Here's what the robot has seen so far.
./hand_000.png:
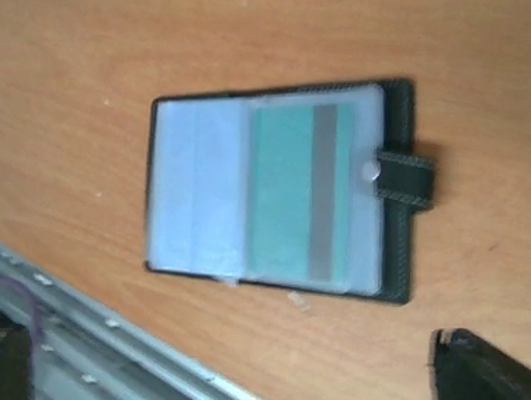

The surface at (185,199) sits thirty-one centimetres from the camera.
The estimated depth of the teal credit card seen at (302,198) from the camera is twenty-seven centimetres.
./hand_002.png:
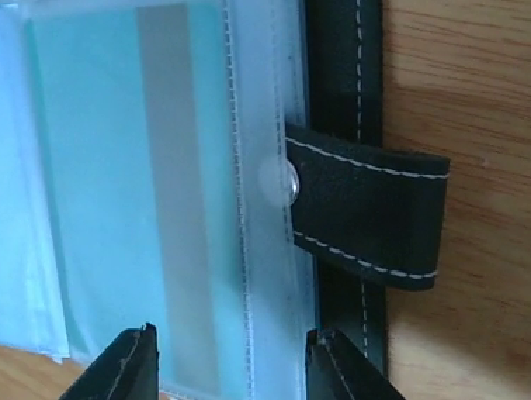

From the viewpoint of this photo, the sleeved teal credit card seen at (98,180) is twelve centimetres away.
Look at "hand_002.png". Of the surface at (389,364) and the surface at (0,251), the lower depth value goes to the surface at (389,364).
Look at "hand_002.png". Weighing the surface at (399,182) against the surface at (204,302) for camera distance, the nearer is the surface at (399,182).
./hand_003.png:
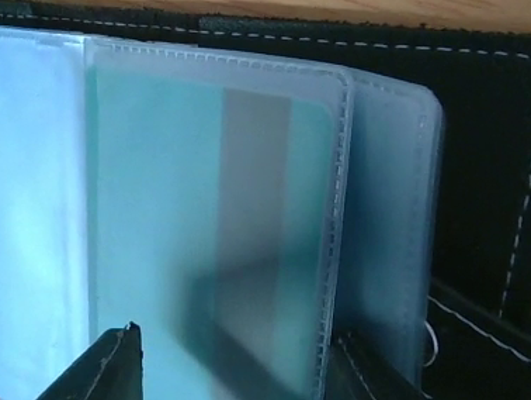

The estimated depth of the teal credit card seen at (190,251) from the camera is ten centimetres.
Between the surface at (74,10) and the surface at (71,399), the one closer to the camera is the surface at (71,399).
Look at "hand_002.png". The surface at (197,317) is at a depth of twelve centimetres.
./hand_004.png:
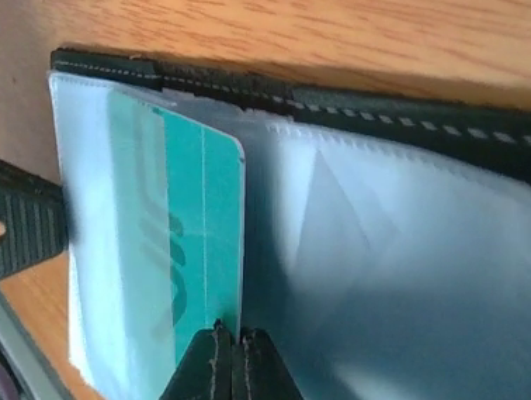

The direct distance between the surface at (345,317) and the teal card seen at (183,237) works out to four centimetres.
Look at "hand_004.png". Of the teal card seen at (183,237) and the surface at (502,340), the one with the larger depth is the teal card seen at (183,237).
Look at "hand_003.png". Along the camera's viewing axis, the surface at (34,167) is twelve centimetres out.
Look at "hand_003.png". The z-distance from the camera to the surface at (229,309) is ten centimetres.
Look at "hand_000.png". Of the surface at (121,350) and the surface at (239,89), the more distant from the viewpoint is the surface at (121,350).
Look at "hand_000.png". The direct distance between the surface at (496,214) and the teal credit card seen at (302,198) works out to nine centimetres.
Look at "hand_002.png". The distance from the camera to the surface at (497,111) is nine centimetres.
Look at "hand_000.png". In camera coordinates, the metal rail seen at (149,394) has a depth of thirty-four centimetres.
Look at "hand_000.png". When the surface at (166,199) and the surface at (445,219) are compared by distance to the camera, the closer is the surface at (445,219).
